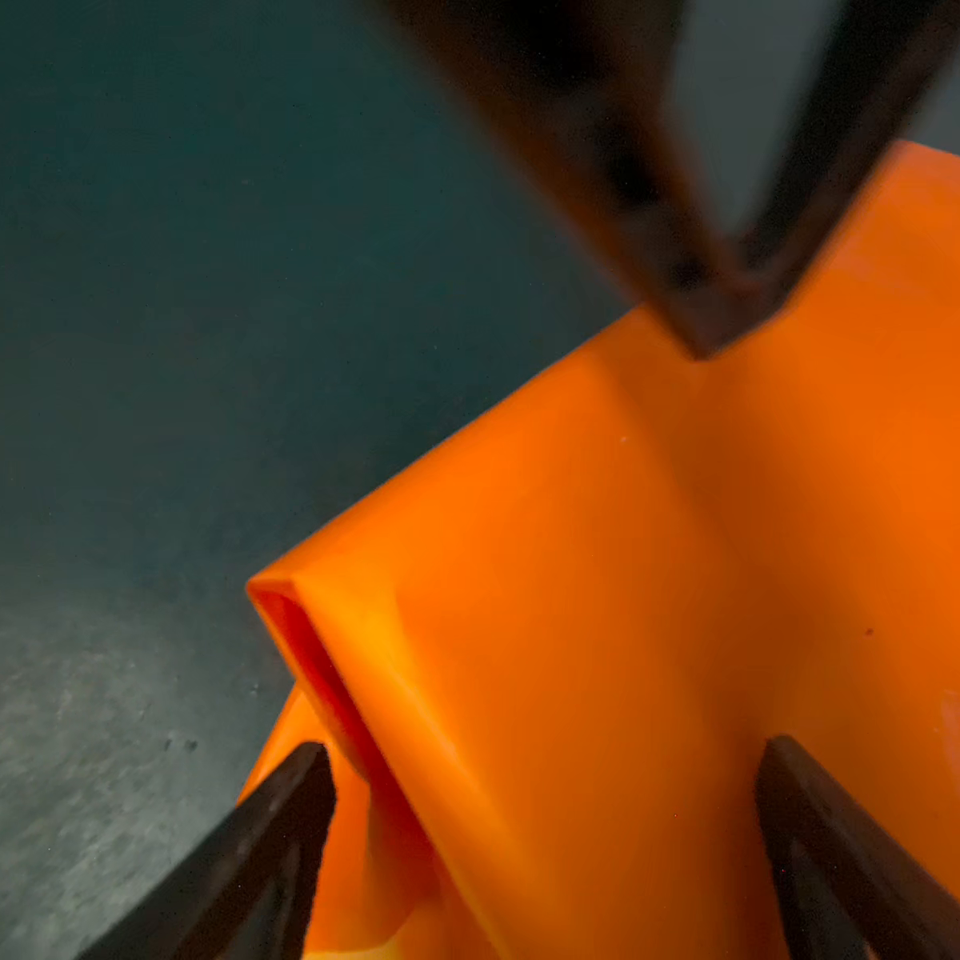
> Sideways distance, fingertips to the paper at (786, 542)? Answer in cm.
right 5.8 centimetres
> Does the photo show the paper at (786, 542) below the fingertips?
no
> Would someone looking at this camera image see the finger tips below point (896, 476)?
yes
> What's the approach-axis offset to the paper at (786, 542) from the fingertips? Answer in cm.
about 3.9 centimetres
